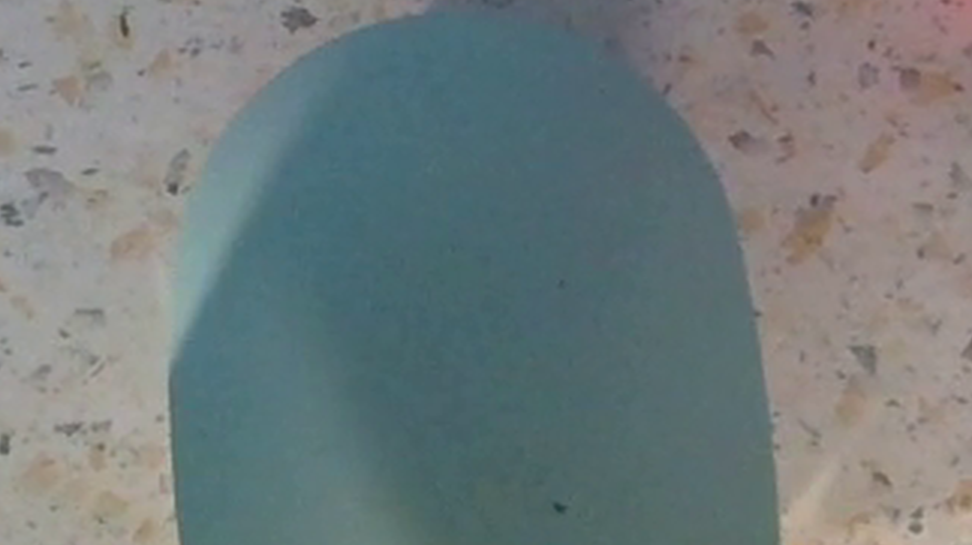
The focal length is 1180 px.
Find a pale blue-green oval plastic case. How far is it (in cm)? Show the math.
Location: (476, 435)
Endpoints: (174, 479), (768, 432)
Size in pixels = sqrt((768 - 174)^2 + (479 - 432)^2) = 596 px
Physical size: about 4.0 cm
Depth = focal length * physical size / size in pixels = 1180 * 4.0 / 596 = 7.9 cm
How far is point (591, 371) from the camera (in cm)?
7.8
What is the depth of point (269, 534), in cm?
7.7
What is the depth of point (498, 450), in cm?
7.7
